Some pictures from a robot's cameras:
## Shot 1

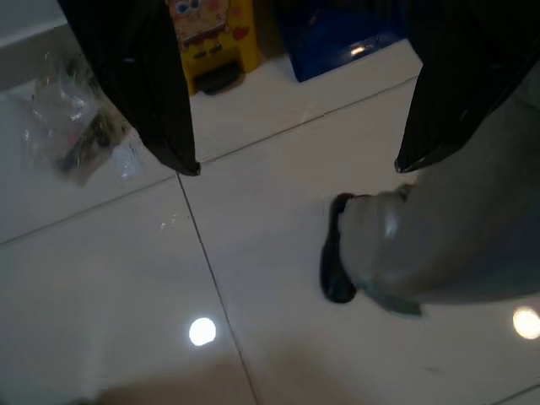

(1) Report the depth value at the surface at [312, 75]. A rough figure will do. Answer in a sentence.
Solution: From the viewpoint of this photo, the surface at [312, 75] is 694 mm away.
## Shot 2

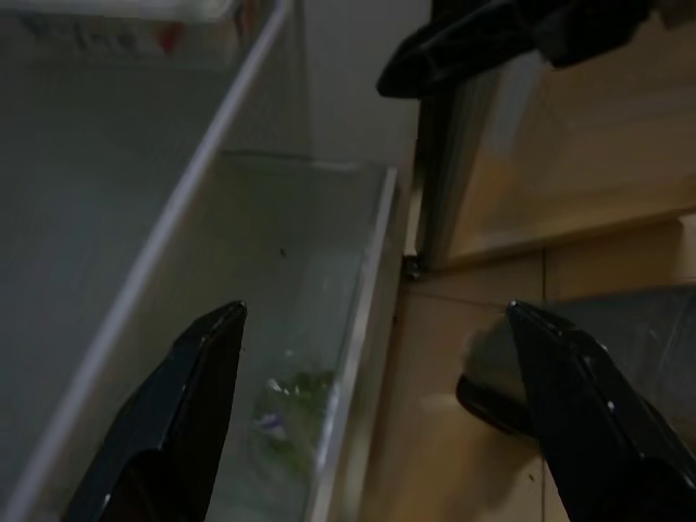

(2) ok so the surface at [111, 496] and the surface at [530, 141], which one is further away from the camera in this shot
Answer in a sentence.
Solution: In this photo, of the surface at [111, 496] and the surface at [530, 141], the more distant one is the surface at [530, 141].
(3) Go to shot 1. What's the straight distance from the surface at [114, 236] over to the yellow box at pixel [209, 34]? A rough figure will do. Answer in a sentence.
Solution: The straight-line distance between the surface at [114, 236] and the yellow box at pixel [209, 34] is 394 mm.
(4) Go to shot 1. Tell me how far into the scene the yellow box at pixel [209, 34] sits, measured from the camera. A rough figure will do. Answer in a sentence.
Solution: The yellow box at pixel [209, 34] lies at roughly 571 mm from the camera.
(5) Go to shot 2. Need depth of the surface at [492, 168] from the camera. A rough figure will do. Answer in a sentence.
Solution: The camera sees the surface at [492, 168] at a depth of 588 mm.
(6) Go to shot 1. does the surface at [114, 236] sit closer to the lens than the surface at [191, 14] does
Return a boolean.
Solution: False
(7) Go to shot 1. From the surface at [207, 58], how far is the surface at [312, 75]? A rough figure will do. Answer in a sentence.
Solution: The distance separating the surface at [207, 58] and the surface at [312, 75] is roughly 212 mm.
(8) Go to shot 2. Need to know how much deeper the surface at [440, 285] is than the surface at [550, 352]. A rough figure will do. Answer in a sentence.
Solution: Relative to the surface at [550, 352], the surface at [440, 285] is further back by 758 mm.
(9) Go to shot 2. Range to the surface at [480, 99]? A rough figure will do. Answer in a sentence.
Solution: The surface at [480, 99] appears at a camera distance of 488 mm.
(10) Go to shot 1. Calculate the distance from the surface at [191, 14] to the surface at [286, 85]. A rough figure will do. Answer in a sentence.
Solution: The surface at [191, 14] and the surface at [286, 85] are 208 mm apart.
